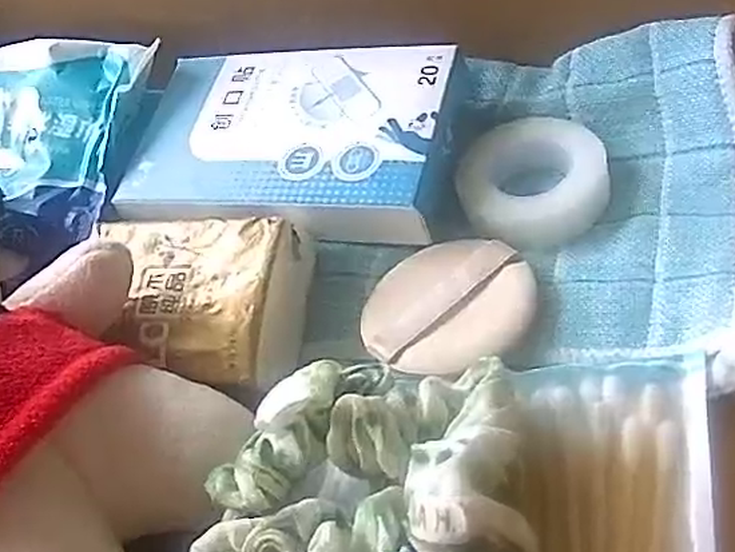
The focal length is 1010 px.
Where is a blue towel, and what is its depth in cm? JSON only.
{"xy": [654, 175], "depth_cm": 32.4}
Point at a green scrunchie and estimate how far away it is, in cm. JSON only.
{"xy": [360, 469], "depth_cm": 25.9}
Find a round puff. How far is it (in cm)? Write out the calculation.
Position in the image: (453, 309)
Endpoints: (362, 344), (533, 273)
Size in pixels = √((533 - 362)² + (344 - 273)²) = 185 px
Real size ≈ 6.0 cm
Distance from the camera = focal length · real size / size in pixels = 1010 · 6.0 / 185 = 32.8 cm
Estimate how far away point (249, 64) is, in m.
0.377
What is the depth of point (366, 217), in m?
0.332
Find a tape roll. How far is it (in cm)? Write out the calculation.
Position in the image: (533, 182)
Endpoints: (461, 208), (608, 159)
Size in pixels = √((608 - 461)² + (208 - 159)²) = 155 px
Real size ≈ 5.4 cm
Distance from the camera = focal length · real size / size in pixels = 1010 · 5.4 / 155 = 35.2 cm
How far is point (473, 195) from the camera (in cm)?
34.1
